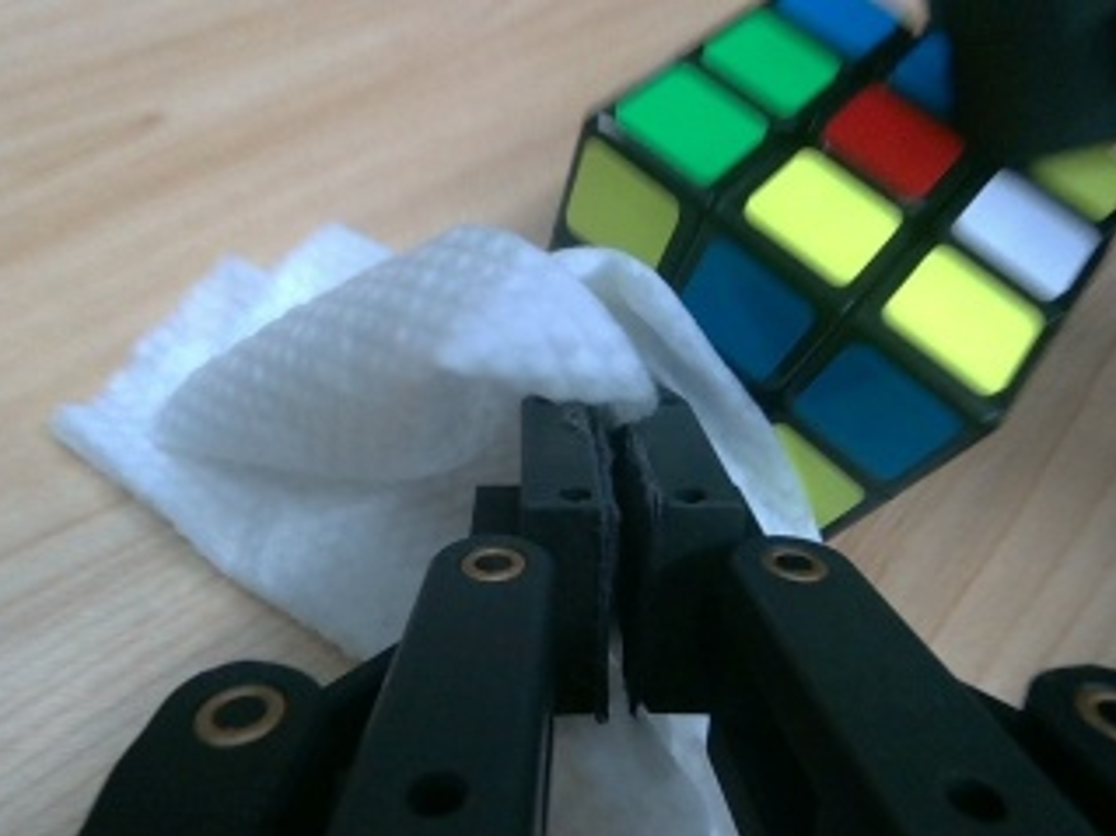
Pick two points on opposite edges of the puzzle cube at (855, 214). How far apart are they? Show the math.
Physical size ≈ 5.5 cm
Edges: (698, 46), (1016, 385)
Size in pixels = sqrt((1016 - 698)^2 + (385 - 46)^2) = 465 px
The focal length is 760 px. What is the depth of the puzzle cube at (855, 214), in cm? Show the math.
Depth = focal length * physical size / size in pixels = 760 * 5.5 / 465 = 9.0 cm
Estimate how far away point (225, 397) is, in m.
0.10
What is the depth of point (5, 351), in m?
0.12
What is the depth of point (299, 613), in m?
0.10
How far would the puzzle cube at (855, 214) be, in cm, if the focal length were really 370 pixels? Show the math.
Depth = focal length * physical size / size in pixels = 370 * 5.5 / 465 = 4.4 cm
